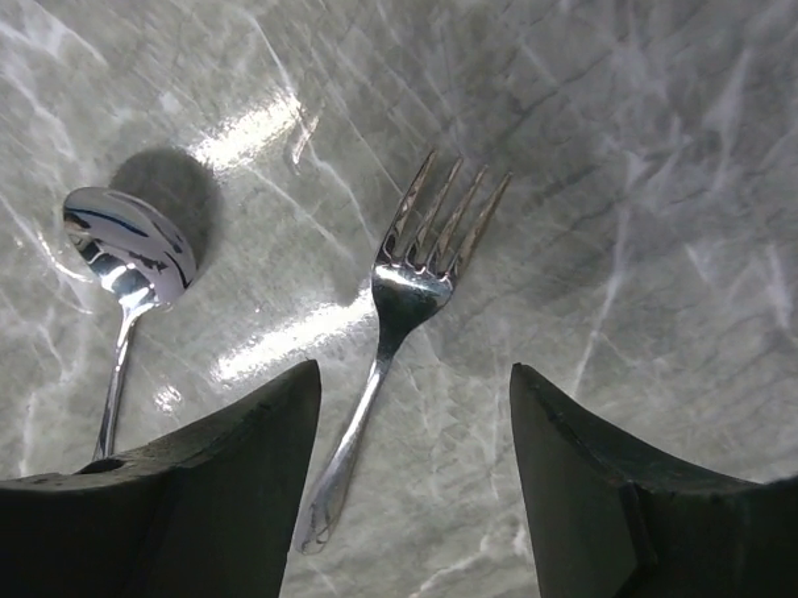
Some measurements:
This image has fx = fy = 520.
How much more must the gripper move forward for its fingers to be level with the spoon? Answer in centimeters. Number only.
Answer: 1.9
Estimate how far the spoon sits to the left or right of the gripper tips. Answer in centimeters. Number only. Count right as positive.
Answer: -7.4
Straight-line distance, gripper fingertips to the fork? Answer in centimeters. Number only.
Answer: 3.1
